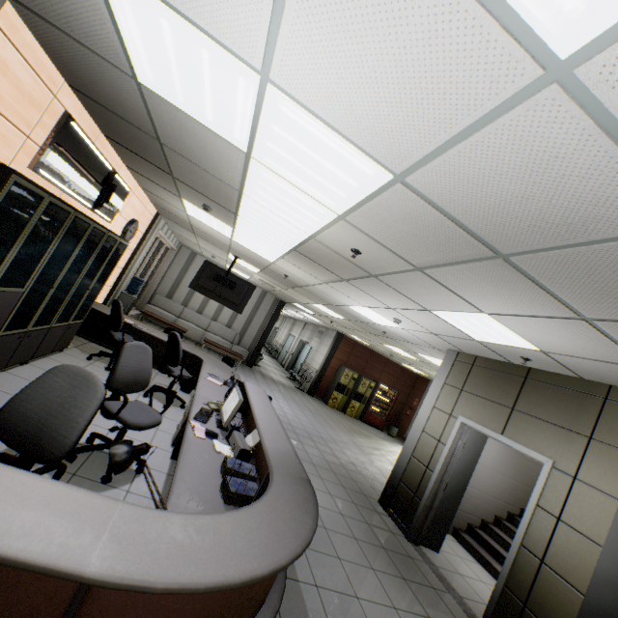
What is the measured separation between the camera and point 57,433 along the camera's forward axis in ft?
6.29

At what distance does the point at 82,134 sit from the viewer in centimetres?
370

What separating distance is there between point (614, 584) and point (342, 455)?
211 inches

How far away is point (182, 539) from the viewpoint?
115 centimetres

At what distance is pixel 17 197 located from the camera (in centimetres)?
260

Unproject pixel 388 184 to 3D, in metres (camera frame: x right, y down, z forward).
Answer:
(0.56, -0.87, 2.16)

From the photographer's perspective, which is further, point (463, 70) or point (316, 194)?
point (316, 194)

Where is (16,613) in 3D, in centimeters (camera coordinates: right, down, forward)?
(-84, 87, 88)

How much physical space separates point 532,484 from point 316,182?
26.4 ft

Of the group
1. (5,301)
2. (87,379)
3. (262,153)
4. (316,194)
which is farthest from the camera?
(5,301)

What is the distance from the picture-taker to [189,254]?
1288 centimetres

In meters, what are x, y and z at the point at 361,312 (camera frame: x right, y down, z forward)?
(1.22, 0.08, 7.19)

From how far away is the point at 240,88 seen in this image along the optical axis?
1948 mm

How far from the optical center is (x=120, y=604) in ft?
3.20

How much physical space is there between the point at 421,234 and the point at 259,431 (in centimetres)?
216

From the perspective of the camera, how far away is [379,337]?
31.9 feet

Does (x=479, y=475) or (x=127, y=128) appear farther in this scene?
(x=479, y=475)

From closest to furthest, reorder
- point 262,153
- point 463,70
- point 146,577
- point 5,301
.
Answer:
point 146,577
point 463,70
point 262,153
point 5,301

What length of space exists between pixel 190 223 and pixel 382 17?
6833 millimetres

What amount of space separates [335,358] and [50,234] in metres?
12.6

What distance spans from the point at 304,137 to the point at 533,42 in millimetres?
1347

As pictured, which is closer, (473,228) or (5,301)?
(473,228)

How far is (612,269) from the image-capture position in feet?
6.09
